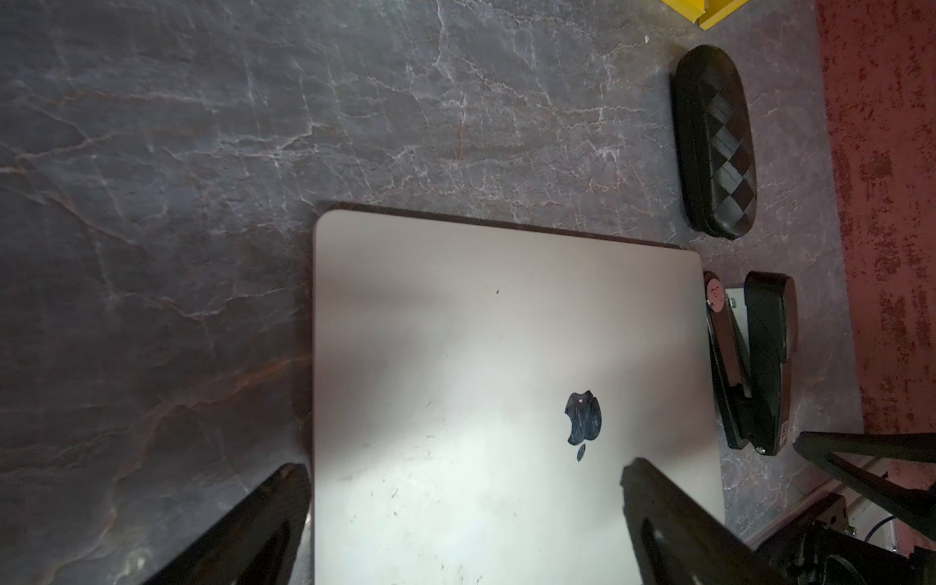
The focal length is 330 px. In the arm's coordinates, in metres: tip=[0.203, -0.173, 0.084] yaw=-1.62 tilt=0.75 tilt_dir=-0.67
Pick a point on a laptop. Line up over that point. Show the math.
Laptop: pixel (512, 352)
Going straight down, the gripper lands at: (397, 423)
Gap right in the picture ≈ 0.066 m
Gap up in the picture ≈ 0.028 m
Picture right, in the arm's axes = (cos(yaw), sin(yaw)) = (cos(-1.62), sin(-1.62)) = (-0.049, -0.999)
Picture up, in the arm's axes = (-sin(yaw), cos(yaw)) = (0.999, -0.049)
Move = gap right · picture right + gap up · picture up = 0.066 · (-0.049, -0.999) + 0.028 · (0.999, -0.049) = (0.025, -0.067) m
Goal = tip + move = (0.203, -0.173) + (0.025, -0.067) = (0.228, -0.240) m
Length of the move = √(0.025² + (-0.067)²) = 0.072 m
Already lined up (within 0.02 m)? 0.072 ≥ 0.02, so no
